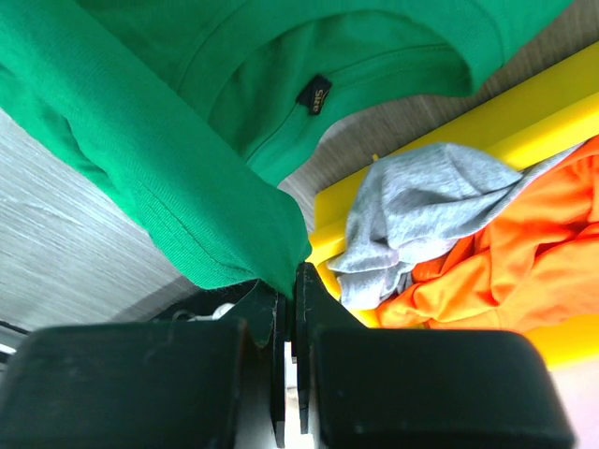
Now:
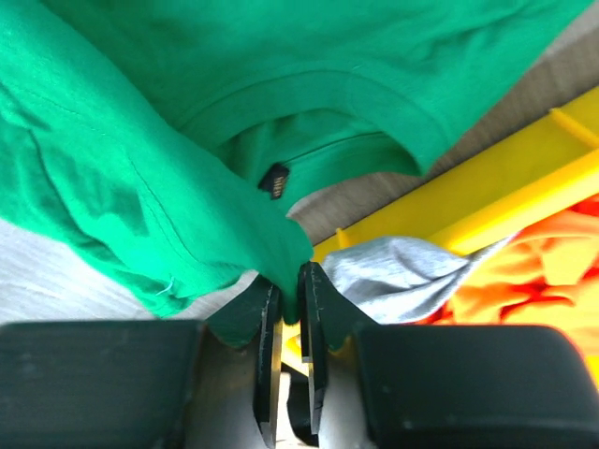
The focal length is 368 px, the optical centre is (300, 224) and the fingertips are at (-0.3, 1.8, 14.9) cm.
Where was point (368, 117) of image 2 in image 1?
[424, 20]
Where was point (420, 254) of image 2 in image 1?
[474, 163]
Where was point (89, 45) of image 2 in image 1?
out of view
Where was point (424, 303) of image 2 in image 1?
[472, 219]
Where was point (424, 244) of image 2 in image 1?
[479, 153]
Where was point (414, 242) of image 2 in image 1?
[468, 150]
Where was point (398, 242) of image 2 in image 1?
[452, 149]
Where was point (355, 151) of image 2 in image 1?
[401, 66]
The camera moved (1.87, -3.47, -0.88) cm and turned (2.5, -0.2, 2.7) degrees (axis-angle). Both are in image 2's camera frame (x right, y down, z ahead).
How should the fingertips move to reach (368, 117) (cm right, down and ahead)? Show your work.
Match in image 1: (424, 20)
Lens distortion: small
Corrected for the turn = (424, 20) rotated by (-2.5, 0.2, -2.7) degrees = (413, 35)
Shift in y = 35 - 117 = -82 px
Pixels from centre = 35 - 224 = -189 px
Depth = (focal length × move down - pixels from centre × move ahead) / shift = (368 × (-3.47) - (-189) × (-0.88)) / (-82) = (-1276.96 - 166.32) / (-82) = -1443.28 / (-82) = 17.6 cm
Right of the camera = (x - centre x) × depth / focal length = (368 - 300) × 17.6 / 368 = 3.3 cm
Down from the camera = (y - centre y) × depth / focal length = (117 - 224) × 17.6 / 368 = -5.1 cm
Offset = (right, down, depth) - fingertips = (3.3, -5.1, 17.6) - (-0.3, 1.8, 14.9) = (3.6, -6.9, 2.7) cm
If I closed now, would that point be between the fingertips? no
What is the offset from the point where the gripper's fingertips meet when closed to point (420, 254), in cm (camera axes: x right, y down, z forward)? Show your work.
Match in image 1: (474, 163)
Lens distortion: small
Corrected for the turn = (474, 163) rotated by (-2.5, 0.2, -2.7) degrees = (472, 171)
Shift in y = 171 - 254 = -83 px
Pixels from centre = 171 - 224 = -53 px
Depth = (focal length × move down - pixels from centre × move ahead) / shift = (368 × (-3.47) - (-53) × (-0.88)) / (-83) = (-1276.96 - 46.64) / (-83) = -1323.6 / (-83) = 15.9 cm
Right of the camera = (x - centre x) × depth / focal length = (420 - 300) × 15.9 / 368 = 5.2 cm
Down from the camera = (y - centre y) × depth / focal length = (254 - 224) × 15.9 / 368 = 1.3 cm
Offset = (right, down, depth) - fingertips = (5.2, 1.3, 15.9) - (-0.3, 1.8, 14.9) = (5.5, -0.5, 1.0) cm
If I closed now, would that point be between the fingertips? no
